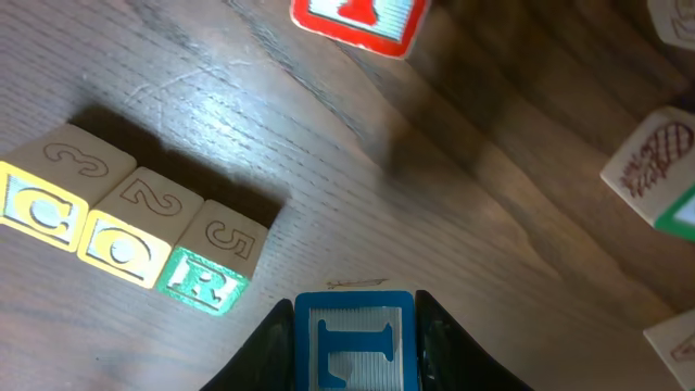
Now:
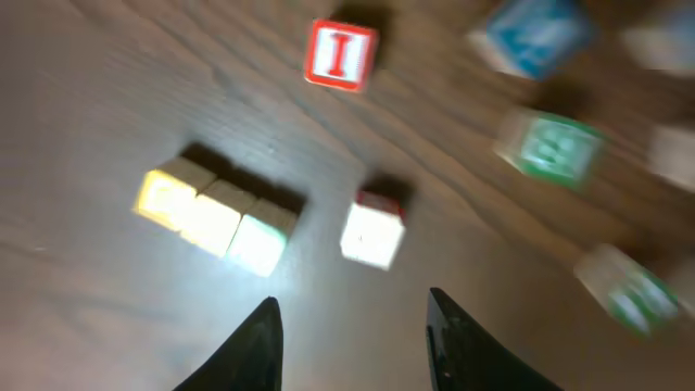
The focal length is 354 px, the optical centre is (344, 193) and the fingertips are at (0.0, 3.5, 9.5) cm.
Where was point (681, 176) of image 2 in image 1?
out of view
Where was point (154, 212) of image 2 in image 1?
[25, 221]
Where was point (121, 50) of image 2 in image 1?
out of view
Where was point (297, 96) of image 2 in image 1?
[273, 40]
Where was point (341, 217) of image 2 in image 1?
[335, 234]
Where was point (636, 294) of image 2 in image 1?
out of view
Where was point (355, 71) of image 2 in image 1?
[398, 16]
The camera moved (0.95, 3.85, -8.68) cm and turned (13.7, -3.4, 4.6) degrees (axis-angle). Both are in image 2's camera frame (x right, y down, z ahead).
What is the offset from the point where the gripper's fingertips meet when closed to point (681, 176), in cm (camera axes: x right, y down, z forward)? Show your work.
Match in image 1: out of view, so can't triangulate
Estimated depth ≈ 19.4 cm
Right of the camera ≈ 18.7 cm
Down from the camera ≈ -1.0 cm
From the fingertips = (right, down, depth) - fingertips = (18.7, -1.0, 19.4) - (0.0, 3.5, 9.5) = (18.7, -4.5, 9.9) cm
Is that point where the fingertips would close? no
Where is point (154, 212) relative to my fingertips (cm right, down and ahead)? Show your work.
Match in image 1: (25, 221)
Lens distortion: small
Without the rotation = (25, 221) rotated by (-13.7, 3.4, -4.6) degrees = (51, 331)
Shift in y = 331 - 212 = 119 px
Pixels from centre = 331 - 193 = 138 px
Depth = (focal length × move down - pixels from centre × move ahead) / shift = (354 × 3.85 - 138 × (-8.68)) / 119 = (1362.9 - (-1197.84)) / 119 = 2560.74 / 119 = 21.5 cm
Right of the camera = (x - centre x) × depth / focal length = (154 - 344) × 21.5 / 354 = -11.5 cm
Down from the camera = (y - centre y) × depth / focal length = (212 - 193) × 21.5 / 354 = 1.2 cm
From the fingertips = (right, down, depth) - fingertips = (-11.5, 1.2, 21.5) - (0.0, 3.5, 9.5) = (-11.5, -2.3, 12.0) cm
Is that point where the fingertips would close? no
